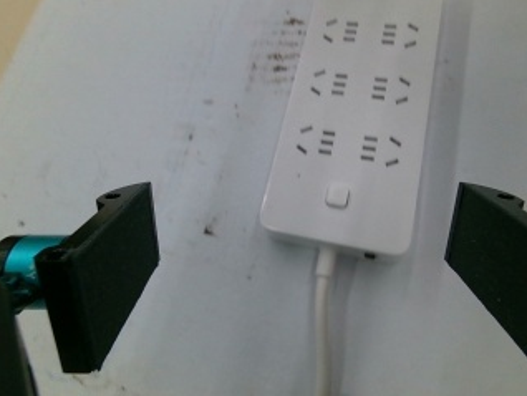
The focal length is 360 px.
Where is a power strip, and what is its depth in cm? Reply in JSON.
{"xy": [338, 201], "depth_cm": 20.5}
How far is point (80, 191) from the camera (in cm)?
27.5
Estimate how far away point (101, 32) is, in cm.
32.5
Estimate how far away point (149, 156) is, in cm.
27.4
